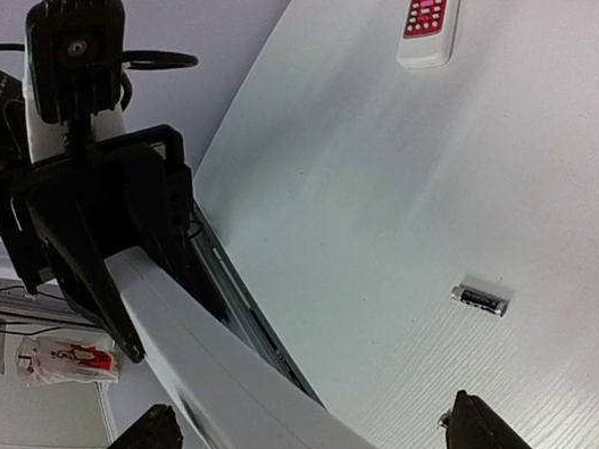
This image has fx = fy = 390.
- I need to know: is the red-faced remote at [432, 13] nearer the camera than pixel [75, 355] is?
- Yep.
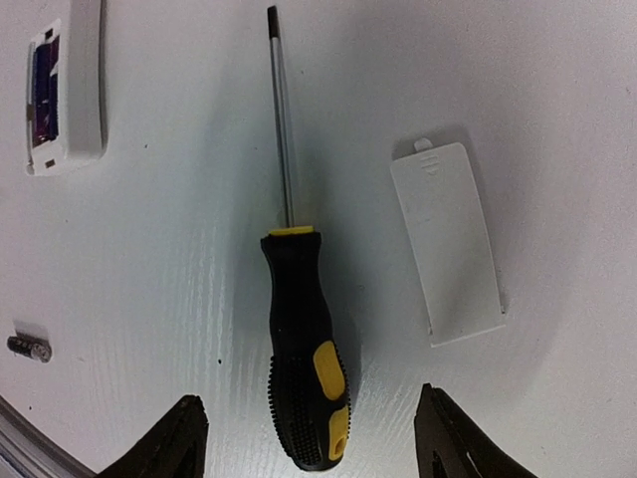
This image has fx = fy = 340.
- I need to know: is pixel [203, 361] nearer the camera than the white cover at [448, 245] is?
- Nope.
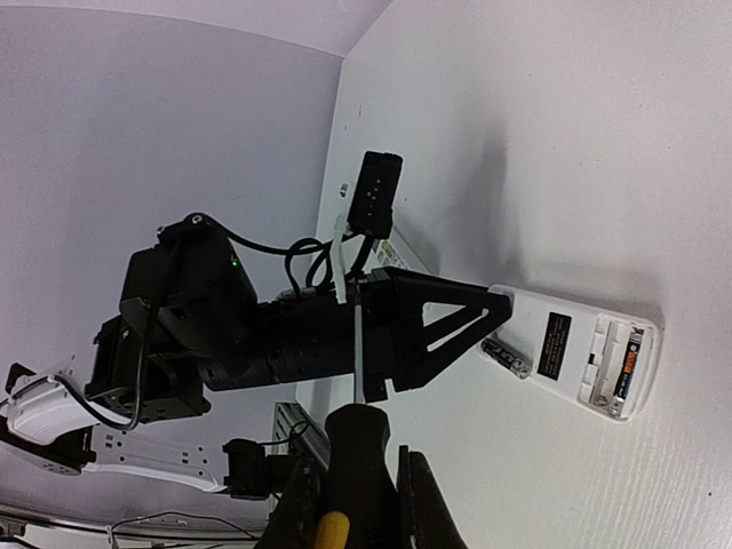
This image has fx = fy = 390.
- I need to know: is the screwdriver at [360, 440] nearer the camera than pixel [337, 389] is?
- Yep.
